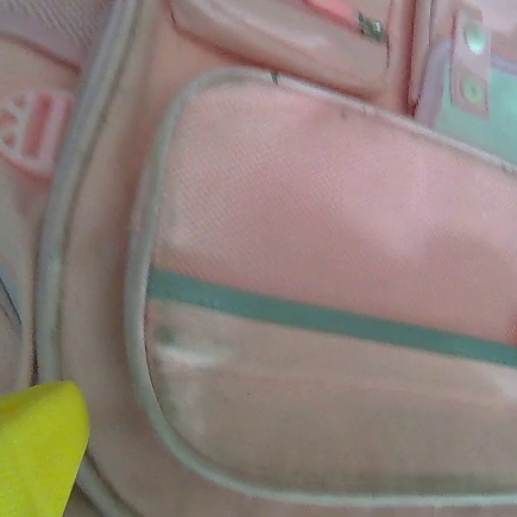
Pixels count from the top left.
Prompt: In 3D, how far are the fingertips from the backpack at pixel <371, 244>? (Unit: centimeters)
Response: About 10 cm from the backpack at pixel <371, 244>.

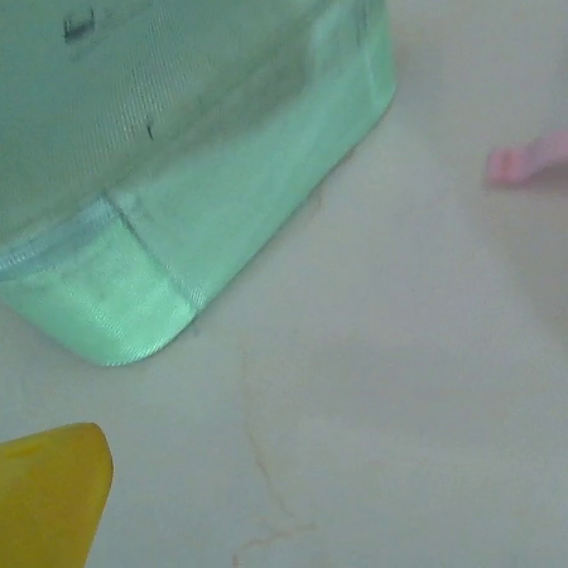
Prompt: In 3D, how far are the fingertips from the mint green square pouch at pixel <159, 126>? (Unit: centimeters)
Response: About 15 cm from the mint green square pouch at pixel <159, 126>.

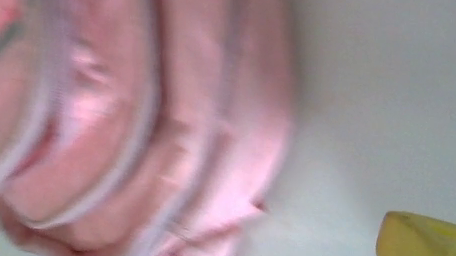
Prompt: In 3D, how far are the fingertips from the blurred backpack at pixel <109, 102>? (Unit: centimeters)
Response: About 11 cm from the blurred backpack at pixel <109, 102>.

